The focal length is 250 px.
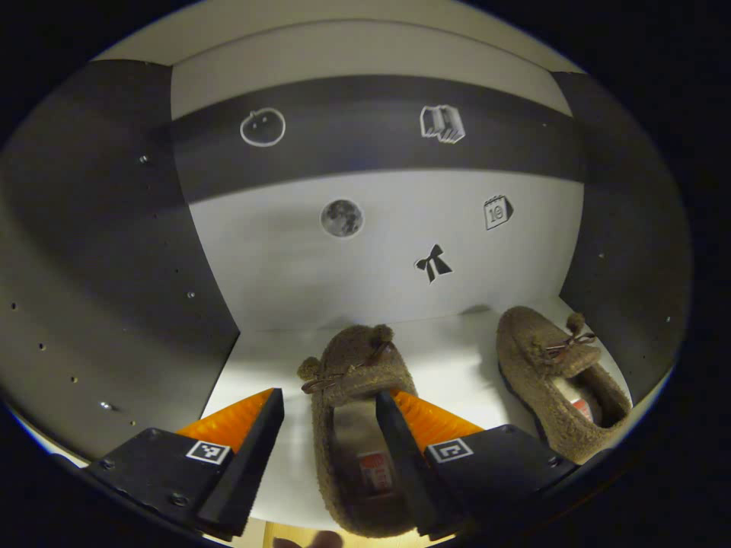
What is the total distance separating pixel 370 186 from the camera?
0.213 meters

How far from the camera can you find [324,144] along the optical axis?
0.187 m

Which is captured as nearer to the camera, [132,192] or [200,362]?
[132,192]

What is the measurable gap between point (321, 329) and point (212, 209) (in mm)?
212

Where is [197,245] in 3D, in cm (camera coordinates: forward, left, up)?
(22.2, 18.5, 3.8)

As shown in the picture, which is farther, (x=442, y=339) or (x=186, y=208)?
(x=442, y=339)

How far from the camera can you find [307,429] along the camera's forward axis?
6.94 inches

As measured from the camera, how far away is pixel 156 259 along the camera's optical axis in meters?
0.157

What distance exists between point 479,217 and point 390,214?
100 mm

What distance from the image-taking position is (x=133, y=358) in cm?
10.8

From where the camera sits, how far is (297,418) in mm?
188

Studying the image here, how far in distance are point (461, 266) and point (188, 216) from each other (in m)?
0.313

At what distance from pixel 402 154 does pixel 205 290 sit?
0.870 feet

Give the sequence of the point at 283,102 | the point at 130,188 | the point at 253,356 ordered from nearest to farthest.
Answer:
the point at 130,188, the point at 283,102, the point at 253,356

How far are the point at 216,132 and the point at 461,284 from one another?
32.8cm

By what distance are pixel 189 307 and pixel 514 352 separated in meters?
0.326

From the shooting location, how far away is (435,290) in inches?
11.20

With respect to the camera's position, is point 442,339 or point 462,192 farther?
point 442,339

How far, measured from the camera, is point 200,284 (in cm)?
22.5

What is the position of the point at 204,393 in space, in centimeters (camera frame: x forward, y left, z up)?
(18.9, 16.7, -14.8)

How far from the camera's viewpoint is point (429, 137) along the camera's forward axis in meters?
0.189

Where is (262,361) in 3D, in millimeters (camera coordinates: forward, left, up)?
(258, 122, -122)

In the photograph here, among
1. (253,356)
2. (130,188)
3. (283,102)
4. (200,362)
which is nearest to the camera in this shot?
(130,188)
